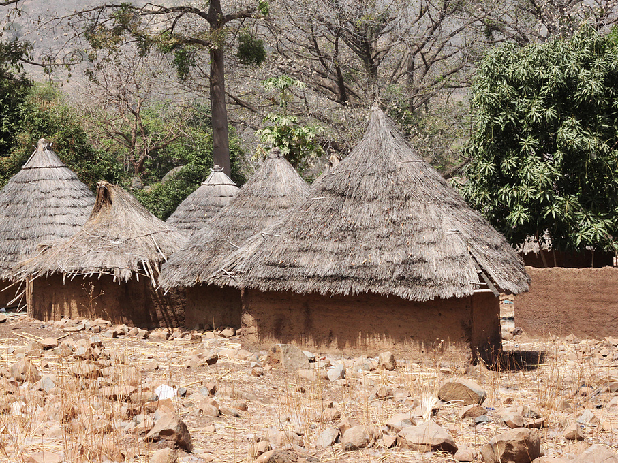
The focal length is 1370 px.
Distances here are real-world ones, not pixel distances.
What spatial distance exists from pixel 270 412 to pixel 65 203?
19612mm

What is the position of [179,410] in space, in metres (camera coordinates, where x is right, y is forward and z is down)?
(-1.21, 12.81, 1.67)

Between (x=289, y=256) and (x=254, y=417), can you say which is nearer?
(x=254, y=417)

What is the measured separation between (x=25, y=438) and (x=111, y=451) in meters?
0.91

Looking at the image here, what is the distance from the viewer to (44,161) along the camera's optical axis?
32830 mm

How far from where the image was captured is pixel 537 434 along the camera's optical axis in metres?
10.6

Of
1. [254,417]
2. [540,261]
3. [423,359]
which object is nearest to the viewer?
[254,417]

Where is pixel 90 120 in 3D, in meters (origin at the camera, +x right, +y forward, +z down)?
(-8.20, 51.53, -4.15)

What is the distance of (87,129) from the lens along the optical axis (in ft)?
192

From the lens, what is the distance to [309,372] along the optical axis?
1624 centimetres

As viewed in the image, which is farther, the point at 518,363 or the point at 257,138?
the point at 257,138

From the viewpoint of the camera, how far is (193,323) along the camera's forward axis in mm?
25252

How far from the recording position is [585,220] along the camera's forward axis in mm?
23714

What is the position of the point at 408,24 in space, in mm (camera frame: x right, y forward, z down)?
(3322, 45818, -6928)

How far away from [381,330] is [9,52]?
22903 mm

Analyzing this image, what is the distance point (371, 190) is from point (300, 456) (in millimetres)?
10176

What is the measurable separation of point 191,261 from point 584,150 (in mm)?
7080

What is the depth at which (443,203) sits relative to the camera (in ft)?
63.2

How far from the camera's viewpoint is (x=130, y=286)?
25.6 metres

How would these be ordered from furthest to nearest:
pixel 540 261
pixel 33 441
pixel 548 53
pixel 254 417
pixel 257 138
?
pixel 257 138, pixel 540 261, pixel 548 53, pixel 254 417, pixel 33 441

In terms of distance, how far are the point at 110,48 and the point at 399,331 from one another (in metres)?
20.9

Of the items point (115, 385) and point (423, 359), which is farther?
point (423, 359)

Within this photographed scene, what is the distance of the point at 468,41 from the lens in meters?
46.4
